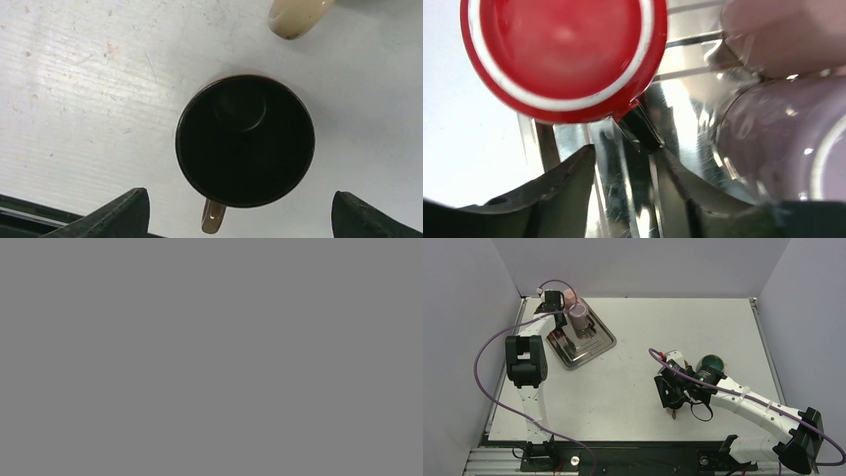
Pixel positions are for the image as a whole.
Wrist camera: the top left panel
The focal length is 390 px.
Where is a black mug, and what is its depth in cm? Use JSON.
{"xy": [244, 142], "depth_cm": 25.8}
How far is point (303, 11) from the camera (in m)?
0.176
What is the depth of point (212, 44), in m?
0.250
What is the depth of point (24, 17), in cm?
23.9
